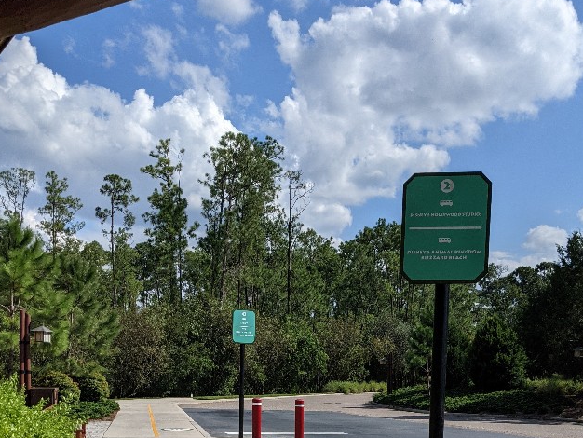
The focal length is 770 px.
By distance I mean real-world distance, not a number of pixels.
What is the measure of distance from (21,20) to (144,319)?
121 feet

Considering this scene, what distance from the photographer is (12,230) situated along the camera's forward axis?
75.4 ft

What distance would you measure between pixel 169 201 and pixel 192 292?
7142 millimetres

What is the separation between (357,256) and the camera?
195 feet

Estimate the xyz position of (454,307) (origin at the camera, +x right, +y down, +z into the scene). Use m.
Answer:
(9.93, 5.40, 46.92)

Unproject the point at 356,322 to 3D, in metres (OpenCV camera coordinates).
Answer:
(3.94, 6.31, 47.09)

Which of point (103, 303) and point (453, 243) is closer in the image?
point (453, 243)

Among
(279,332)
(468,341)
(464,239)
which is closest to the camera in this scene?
(464,239)

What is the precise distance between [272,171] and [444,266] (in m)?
44.5

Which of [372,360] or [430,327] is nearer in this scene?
[430,327]

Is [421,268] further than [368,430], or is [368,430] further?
[368,430]

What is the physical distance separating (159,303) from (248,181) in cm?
890

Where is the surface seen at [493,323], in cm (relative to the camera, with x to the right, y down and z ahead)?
(765, 397, 2930)

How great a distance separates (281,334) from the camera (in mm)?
42093

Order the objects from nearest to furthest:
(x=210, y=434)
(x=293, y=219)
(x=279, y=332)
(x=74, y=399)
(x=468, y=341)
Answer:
(x=210, y=434) < (x=74, y=399) < (x=468, y=341) < (x=279, y=332) < (x=293, y=219)

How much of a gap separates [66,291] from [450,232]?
29170 mm

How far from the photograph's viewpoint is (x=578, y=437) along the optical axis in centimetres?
1778

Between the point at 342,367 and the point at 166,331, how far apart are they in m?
10.6

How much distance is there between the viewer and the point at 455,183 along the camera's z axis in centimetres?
356

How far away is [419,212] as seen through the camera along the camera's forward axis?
358cm

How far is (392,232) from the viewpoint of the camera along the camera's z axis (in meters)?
63.2

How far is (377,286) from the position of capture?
5725 cm

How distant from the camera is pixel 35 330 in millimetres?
17008
